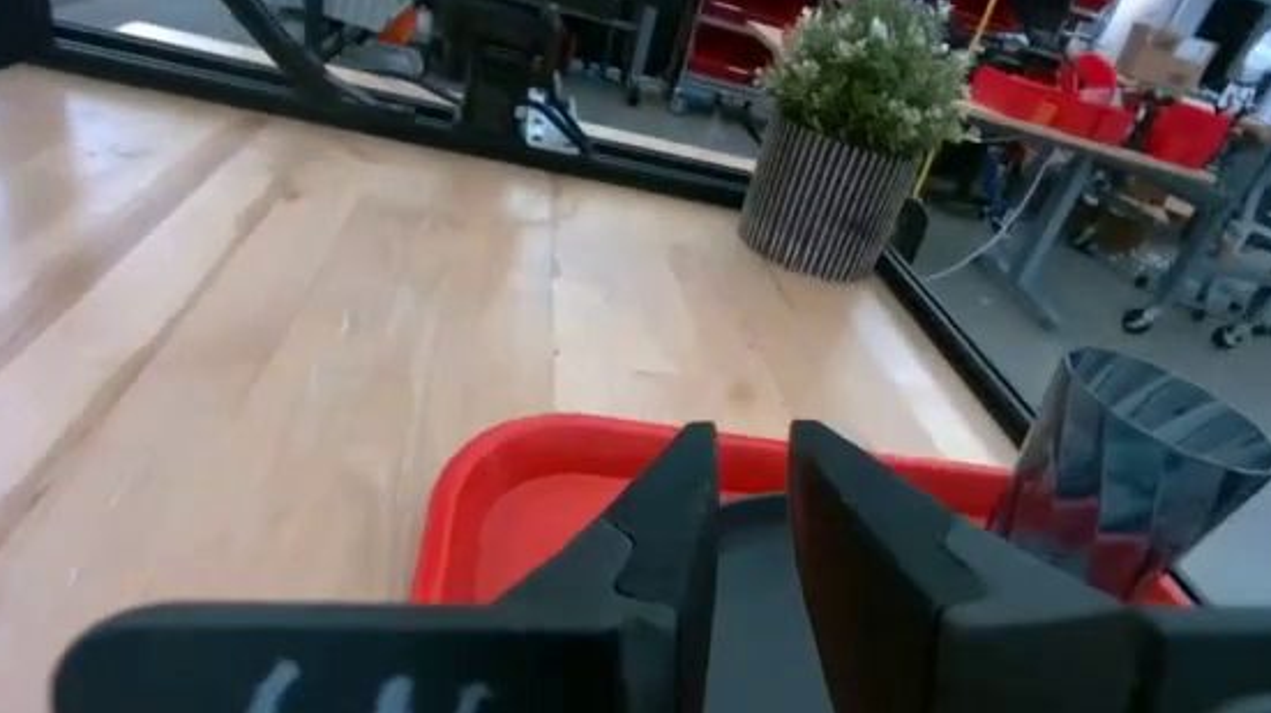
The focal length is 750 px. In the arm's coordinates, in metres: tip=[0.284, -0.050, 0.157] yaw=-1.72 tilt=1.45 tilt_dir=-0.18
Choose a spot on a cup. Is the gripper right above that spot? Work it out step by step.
Cup: pixel (1147, 460)
Going straight down, the gripper lands: below the image
Gap right in the image ≈ 0.194 m
Gap up in the image ≈ 0.141 m
Image right, in the arm's axes = (cos(yaw), sin(yaw)) = (cos(-1.72), sin(-1.72)) = (-0.149, -0.989)
Image up, in the arm's axes = (-sin(yaw), cos(yaw)) = (0.989, -0.149)
Move = gap right · image right + gap up · image up = 0.194 · (-0.149, -0.989) + 0.141 · (0.989, -0.149) = (0.111, -0.213) m
New position = tip + move = (0.284, -0.050) + (0.111, -0.213) = (0.395, -0.263) m
Length of the move = √(0.111² + (-0.213)²) = 0.240 m
Lined up (within 0.02 m)? 0.240 ≥ 0.02, so no
